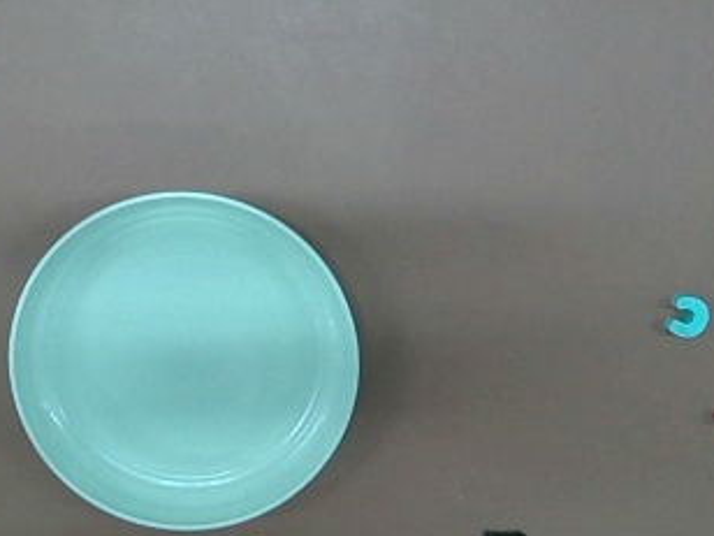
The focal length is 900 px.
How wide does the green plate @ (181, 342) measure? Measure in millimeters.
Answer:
Approximately 197 millimeters.
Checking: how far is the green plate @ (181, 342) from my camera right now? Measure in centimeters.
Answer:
52.5 centimeters or so.
